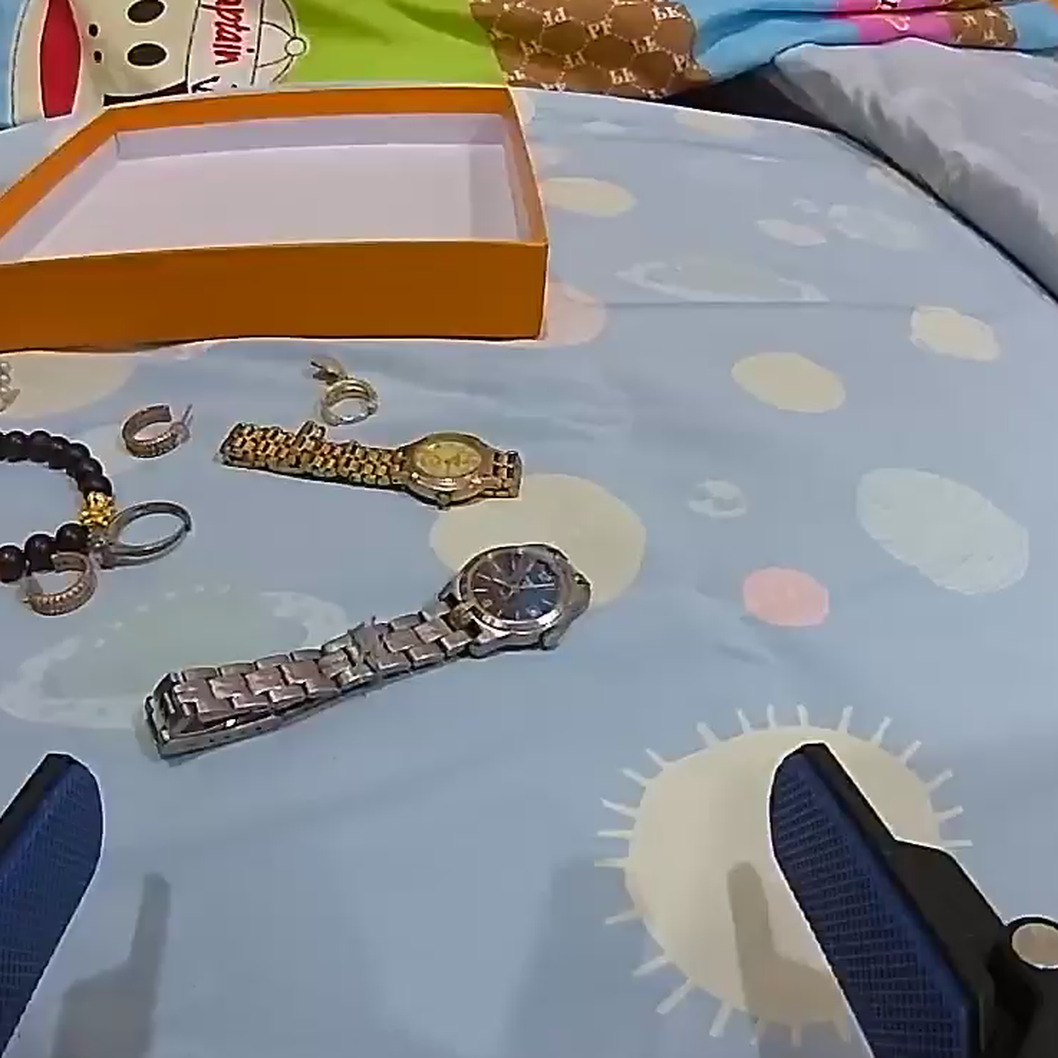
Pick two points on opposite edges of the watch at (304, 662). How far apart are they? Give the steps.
True span ≈ 9.3 cm
Edge pixels: (145, 710), (585, 578)
Span in the image = √((585 - 145)² + (710 - 578)²) = 459 px
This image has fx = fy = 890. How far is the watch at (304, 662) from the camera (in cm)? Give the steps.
Distance from the camera = focal length · true span / span in the image = 890 · 9.3 / 459 = 18.0 cm
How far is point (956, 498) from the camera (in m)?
0.211
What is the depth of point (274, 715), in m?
0.165
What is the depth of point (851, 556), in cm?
19.6
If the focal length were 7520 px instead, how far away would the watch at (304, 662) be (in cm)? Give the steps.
Distance from the camera = focal length · true span / span in the image = 7520 · 9.3 / 459 = 152.4 cm
